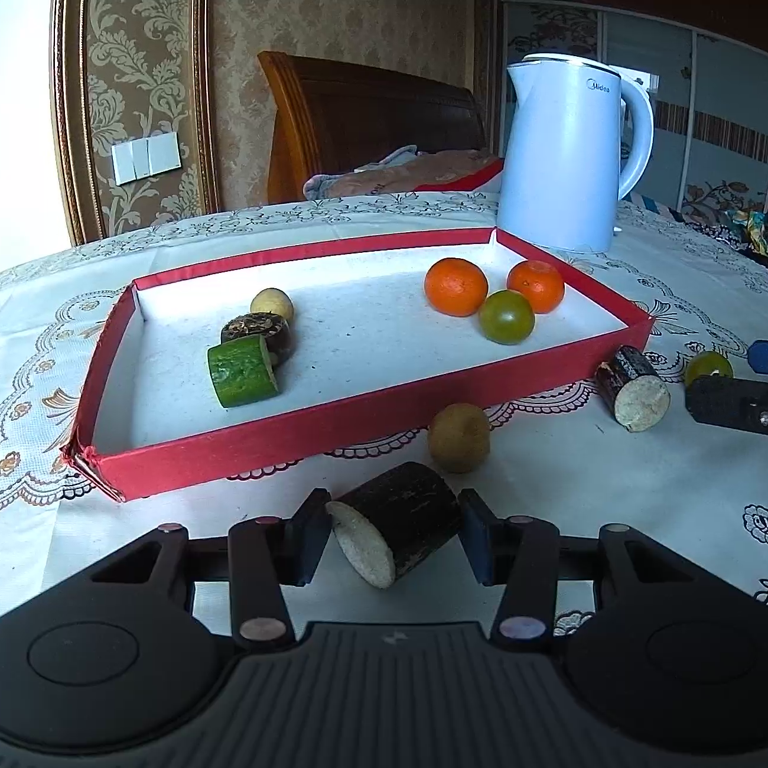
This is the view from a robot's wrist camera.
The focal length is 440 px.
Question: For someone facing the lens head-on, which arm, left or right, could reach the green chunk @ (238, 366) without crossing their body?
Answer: Right

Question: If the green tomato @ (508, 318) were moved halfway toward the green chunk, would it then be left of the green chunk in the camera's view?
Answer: No

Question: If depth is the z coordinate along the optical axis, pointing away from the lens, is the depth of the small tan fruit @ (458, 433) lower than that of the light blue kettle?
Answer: Yes

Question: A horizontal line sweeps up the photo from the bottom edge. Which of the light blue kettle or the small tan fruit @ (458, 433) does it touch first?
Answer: The small tan fruit

